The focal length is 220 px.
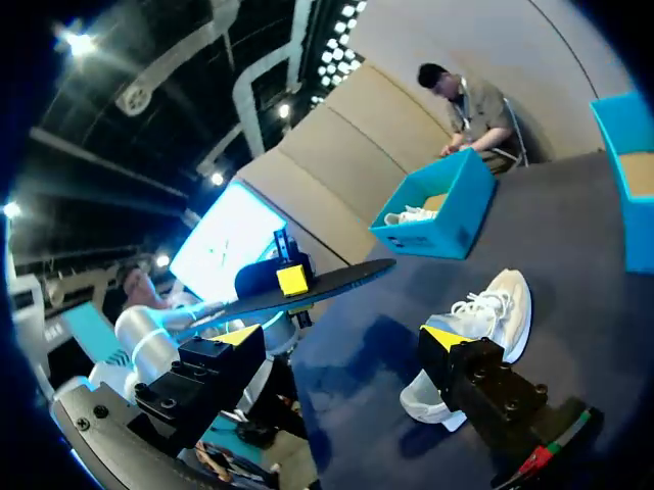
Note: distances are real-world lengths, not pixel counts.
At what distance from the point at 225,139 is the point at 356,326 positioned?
597.2cm

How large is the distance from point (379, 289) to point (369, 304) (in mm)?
65

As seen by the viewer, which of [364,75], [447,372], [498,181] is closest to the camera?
[447,372]

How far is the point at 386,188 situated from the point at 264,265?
2381 millimetres

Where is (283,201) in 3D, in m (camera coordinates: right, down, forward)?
(-0.551, -0.470, 1.968)

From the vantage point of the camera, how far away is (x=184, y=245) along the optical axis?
154.5cm

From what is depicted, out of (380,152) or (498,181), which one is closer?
(498,181)

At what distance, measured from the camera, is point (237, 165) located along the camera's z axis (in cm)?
490.8

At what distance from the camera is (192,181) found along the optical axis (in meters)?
4.51

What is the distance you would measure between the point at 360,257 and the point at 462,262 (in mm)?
1775

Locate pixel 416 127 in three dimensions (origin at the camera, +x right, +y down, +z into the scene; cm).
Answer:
(92.7, -153.3, 223.4)

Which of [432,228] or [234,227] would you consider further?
[234,227]

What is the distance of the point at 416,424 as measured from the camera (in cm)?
27.6

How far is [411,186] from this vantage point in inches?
32.57

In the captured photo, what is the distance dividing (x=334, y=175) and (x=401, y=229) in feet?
6.34

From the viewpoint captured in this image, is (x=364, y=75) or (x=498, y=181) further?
(x=364, y=75)

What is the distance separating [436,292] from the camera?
1.611 ft

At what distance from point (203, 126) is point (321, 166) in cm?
462.7

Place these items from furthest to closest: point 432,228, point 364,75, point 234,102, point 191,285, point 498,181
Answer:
point 234,102 → point 364,75 → point 191,285 → point 498,181 → point 432,228

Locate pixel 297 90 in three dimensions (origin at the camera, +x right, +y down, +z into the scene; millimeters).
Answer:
(-1198, -4428, 4643)

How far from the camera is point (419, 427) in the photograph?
0.874 feet

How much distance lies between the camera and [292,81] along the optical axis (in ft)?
14.80

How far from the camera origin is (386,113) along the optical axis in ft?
7.17
